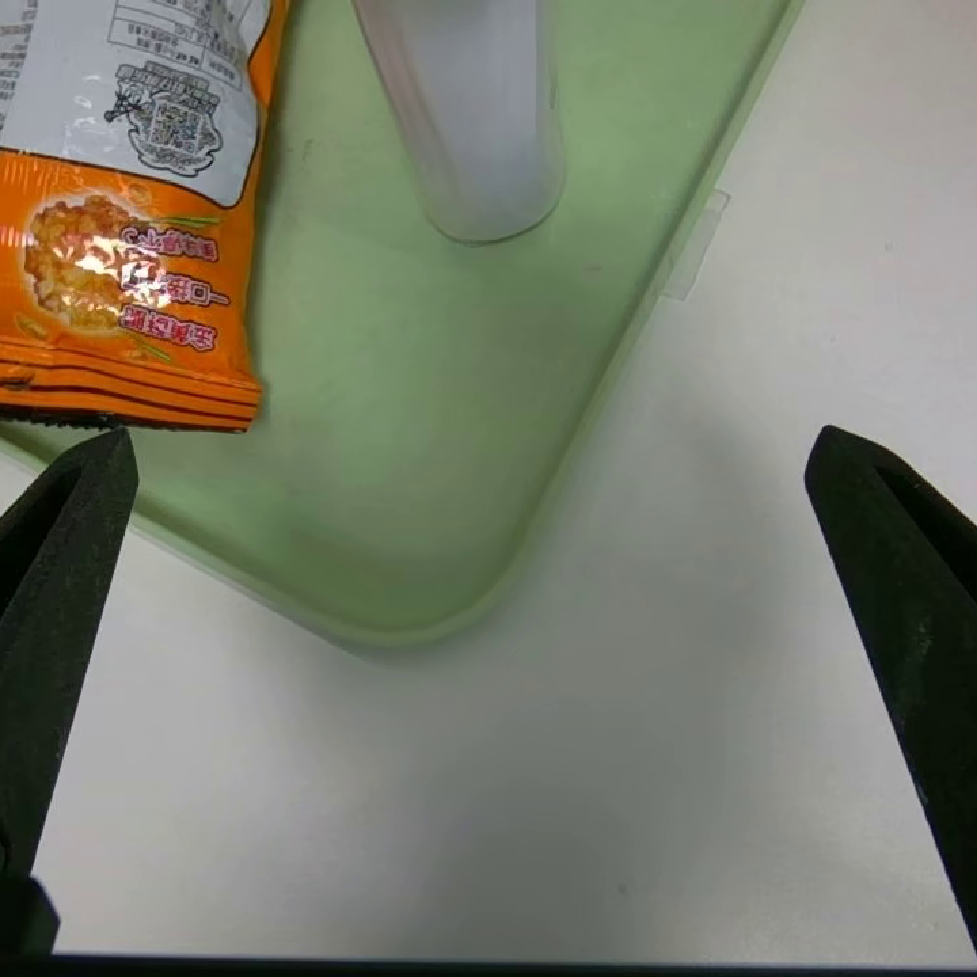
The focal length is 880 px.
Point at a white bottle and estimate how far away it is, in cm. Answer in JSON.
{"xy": [460, 52], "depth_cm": 15.8}
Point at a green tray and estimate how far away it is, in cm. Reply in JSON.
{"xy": [443, 348], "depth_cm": 22.3}
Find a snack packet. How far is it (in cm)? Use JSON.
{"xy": [44, 300], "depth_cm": 20.8}
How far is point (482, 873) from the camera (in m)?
0.193
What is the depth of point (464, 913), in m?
0.191
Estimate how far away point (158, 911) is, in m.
0.207
